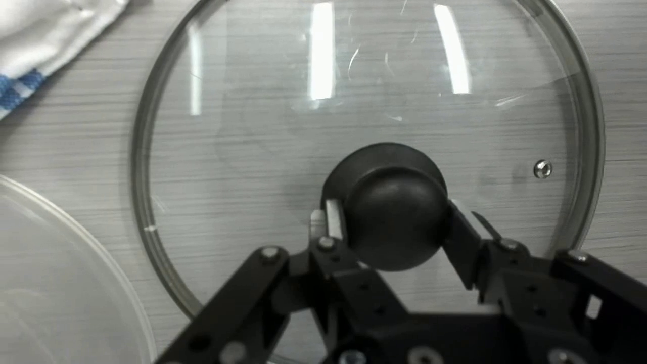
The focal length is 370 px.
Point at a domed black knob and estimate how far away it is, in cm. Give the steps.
Pixel: (385, 182)
Opposite edges: (356, 150), (427, 259)
Apparent size = √((427 - 356)² + (259 - 150)²) = 130 px
Actual size ≈ 5.4 cm
Distance from the camera = focal length · actual size / apparent size = 370 · 5.4 / 130 = 15.4 cm
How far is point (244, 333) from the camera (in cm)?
8.9
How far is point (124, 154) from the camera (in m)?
0.186
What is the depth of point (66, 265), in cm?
19.8
